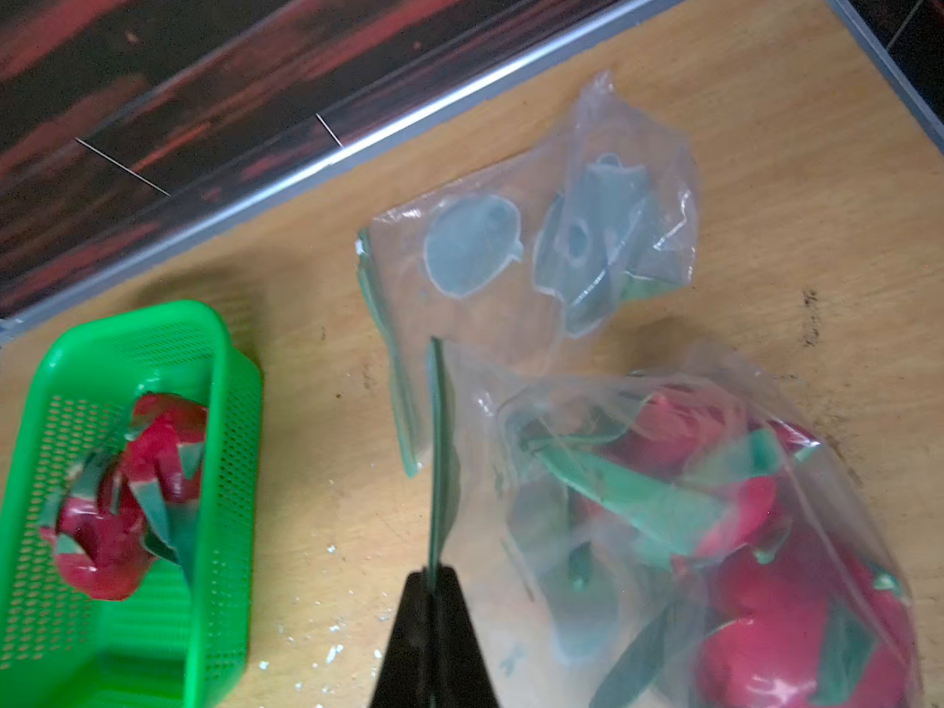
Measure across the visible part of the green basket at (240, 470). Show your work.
Real span ~ 25.8 cm
Edge pixels: (1, 511), (253, 525)
Span in the image = sqrt((253 - 1)**2 + (525 - 511)**2) = 252 px
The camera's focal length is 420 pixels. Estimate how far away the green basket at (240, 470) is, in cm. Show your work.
Depth = focal length * real span / span in the image = 420 * 25.8 / 252 = 43.0 cm
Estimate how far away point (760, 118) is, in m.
0.36
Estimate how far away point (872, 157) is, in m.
0.33
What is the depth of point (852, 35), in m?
0.35
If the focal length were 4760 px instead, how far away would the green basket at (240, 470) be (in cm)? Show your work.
Depth = focal length * real span / span in the image = 4760 * 25.8 / 252 = 487.3 cm
